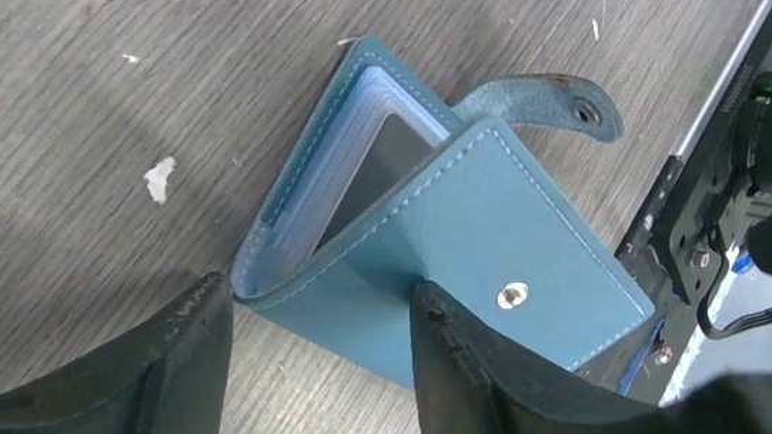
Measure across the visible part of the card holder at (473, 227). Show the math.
True span ≈ 9.0 cm
Edges: (273, 189), (610, 254)
Span in pixels = √((610 - 273)² + (254 - 189)²) = 343 px
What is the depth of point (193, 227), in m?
0.149
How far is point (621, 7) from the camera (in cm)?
24.8
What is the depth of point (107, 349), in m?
0.095
